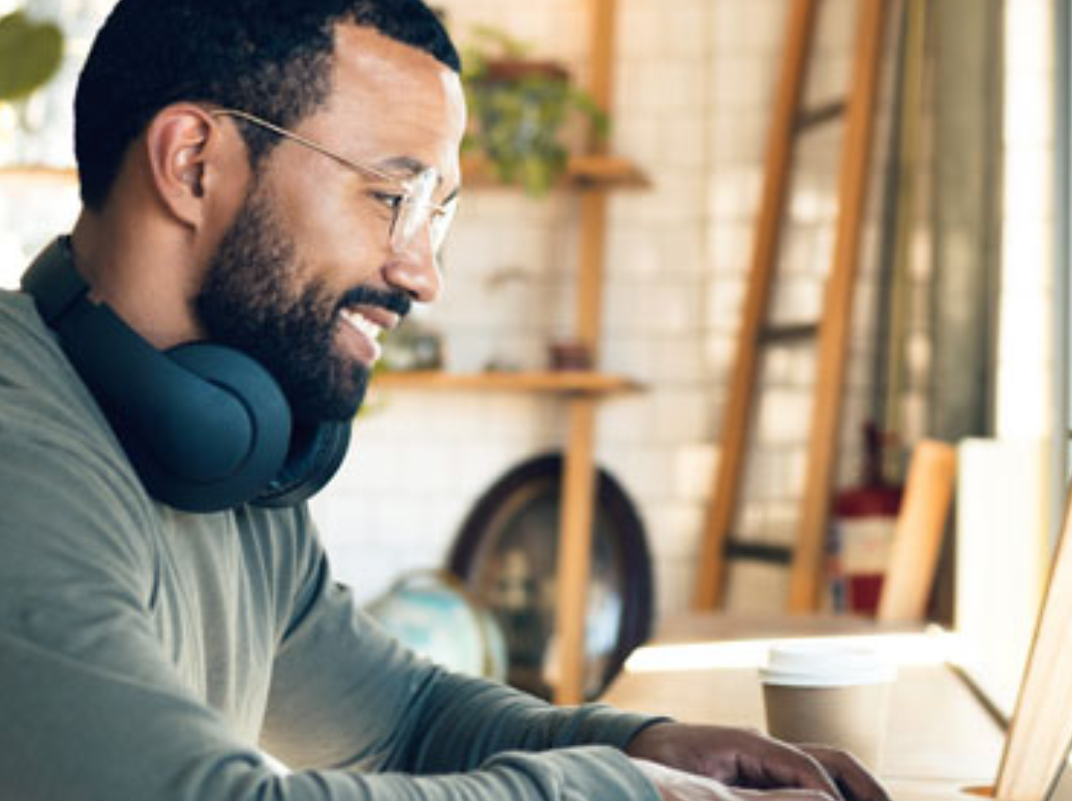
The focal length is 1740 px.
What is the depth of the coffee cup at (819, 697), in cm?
168.7
